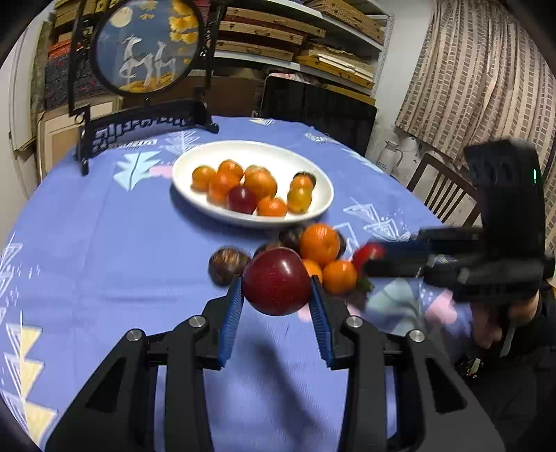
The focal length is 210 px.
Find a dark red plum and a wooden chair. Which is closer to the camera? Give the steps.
Dark red plum: at (276, 282), depth ≈ 10.1 cm
Wooden chair: at (441, 188), depth ≈ 70.0 cm
Comparison: 10.1 < 70.0
Closer to the camera: dark red plum
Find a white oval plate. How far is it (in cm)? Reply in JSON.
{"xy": [313, 167], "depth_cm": 39.2}
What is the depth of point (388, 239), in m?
0.321
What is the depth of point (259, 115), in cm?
123.7
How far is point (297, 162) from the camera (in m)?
0.410
